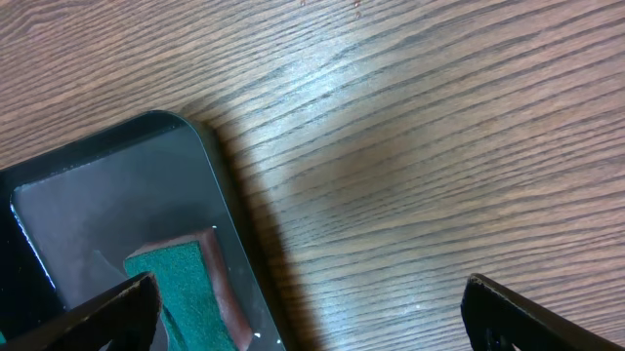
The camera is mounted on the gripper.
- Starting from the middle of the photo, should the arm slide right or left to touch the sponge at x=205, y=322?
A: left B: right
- A
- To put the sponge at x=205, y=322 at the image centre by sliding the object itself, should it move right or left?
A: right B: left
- A
